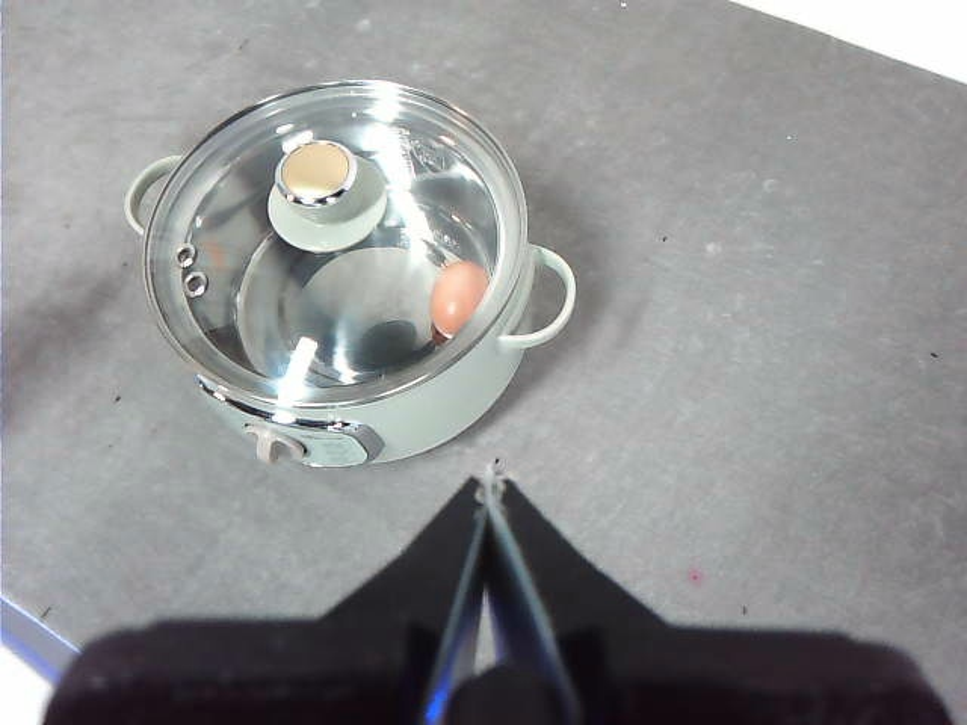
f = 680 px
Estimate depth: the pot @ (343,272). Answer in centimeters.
55.0 cm
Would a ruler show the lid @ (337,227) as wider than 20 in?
no
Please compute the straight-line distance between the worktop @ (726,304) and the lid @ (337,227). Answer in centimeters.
31.8 cm
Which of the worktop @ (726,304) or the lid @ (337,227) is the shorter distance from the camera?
the lid
